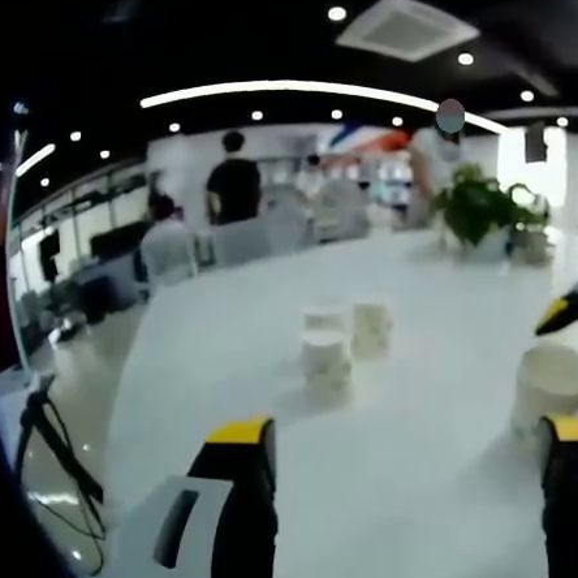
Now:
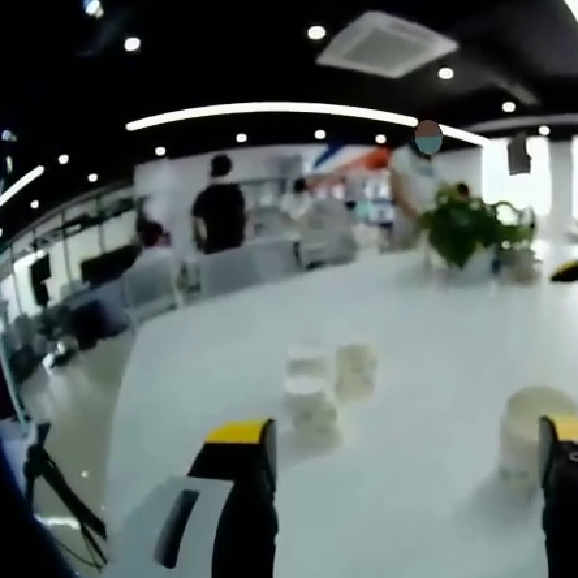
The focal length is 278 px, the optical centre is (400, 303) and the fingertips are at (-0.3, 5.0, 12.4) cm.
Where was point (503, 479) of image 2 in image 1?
[516, 438]
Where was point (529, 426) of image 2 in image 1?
[546, 378]
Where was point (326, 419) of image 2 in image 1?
[341, 374]
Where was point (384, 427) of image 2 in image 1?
[398, 387]
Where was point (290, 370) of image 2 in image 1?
[307, 324]
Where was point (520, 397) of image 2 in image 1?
[537, 353]
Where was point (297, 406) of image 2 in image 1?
[314, 358]
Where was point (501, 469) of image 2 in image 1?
[515, 427]
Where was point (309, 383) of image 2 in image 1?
[327, 336]
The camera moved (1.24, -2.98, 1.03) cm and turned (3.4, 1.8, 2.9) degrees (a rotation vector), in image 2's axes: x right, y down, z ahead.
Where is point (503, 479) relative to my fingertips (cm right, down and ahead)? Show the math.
In image 1: (516, 438)
Lens distortion: too large to triangulate
Depth ≈ 22.0 cm
Right of the camera ≈ 10.1 cm
Down from the camera ≈ 17.4 cm
Offset = (right, down, depth) - fingertips = (10.1, 17.4, 22.0) - (-0.3, 5.0, 12.4) = (10.4, 12.4, 9.6) cm
Between the fingers? no
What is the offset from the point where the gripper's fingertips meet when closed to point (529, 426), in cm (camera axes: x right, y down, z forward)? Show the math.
In image 1: (546, 378)
Lens distortion: too large to triangulate
Depth ≈ 19.9 cm
Right of the camera ≈ 10.8 cm
Down from the camera ≈ 10.3 cm
Offset = (right, down, depth) - fingertips = (10.8, 10.3, 19.9) - (-0.3, 5.0, 12.4) = (11.1, 5.3, 7.5) cm
Between the fingers? no
